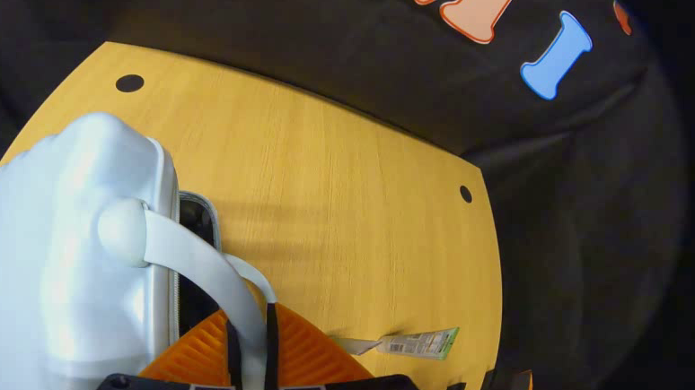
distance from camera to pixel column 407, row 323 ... 0.46 m
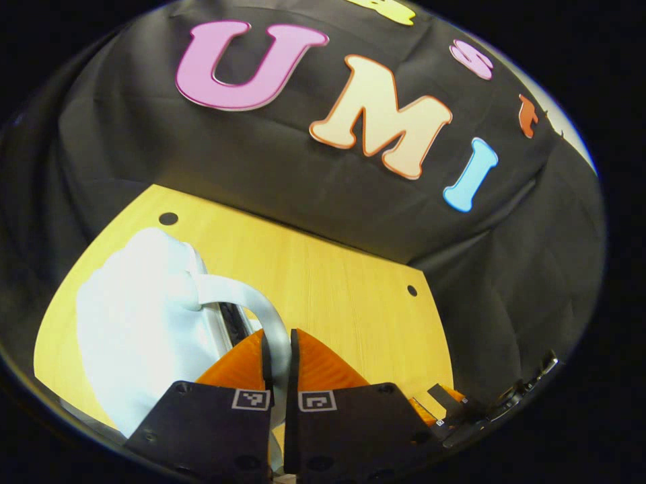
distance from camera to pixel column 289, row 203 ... 0.58 m
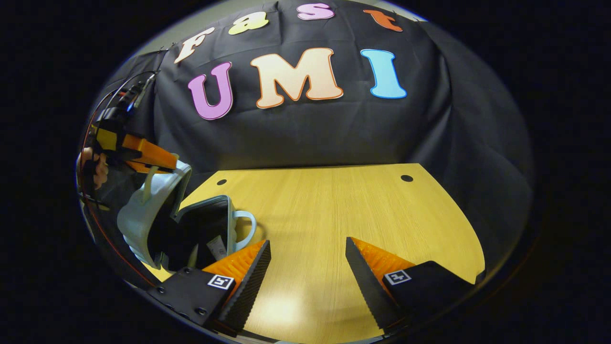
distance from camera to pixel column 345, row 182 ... 0.59 m
